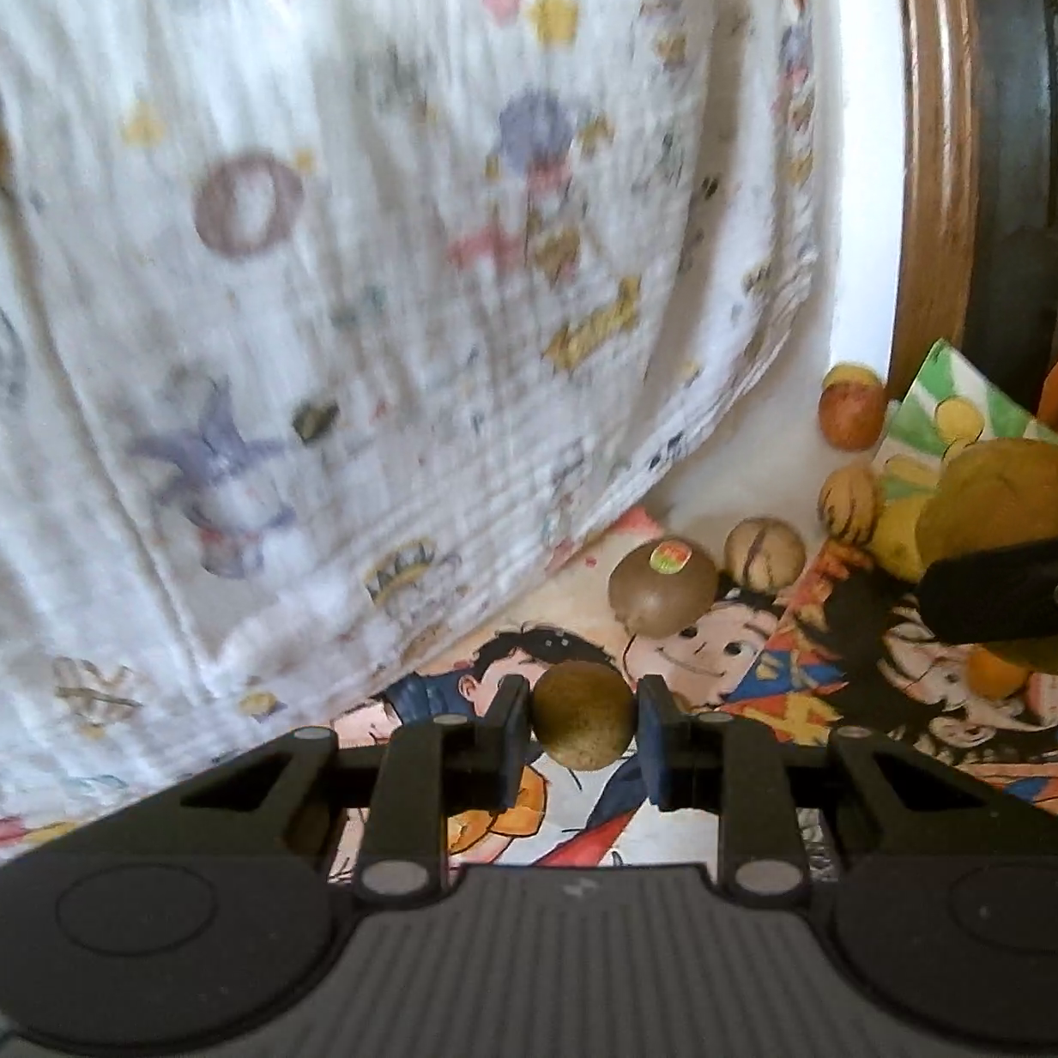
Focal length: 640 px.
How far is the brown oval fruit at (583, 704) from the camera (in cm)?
15.4
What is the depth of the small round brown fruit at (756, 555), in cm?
39.3
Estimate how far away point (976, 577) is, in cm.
11.3
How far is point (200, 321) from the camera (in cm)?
15.9
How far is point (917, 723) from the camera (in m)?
0.282
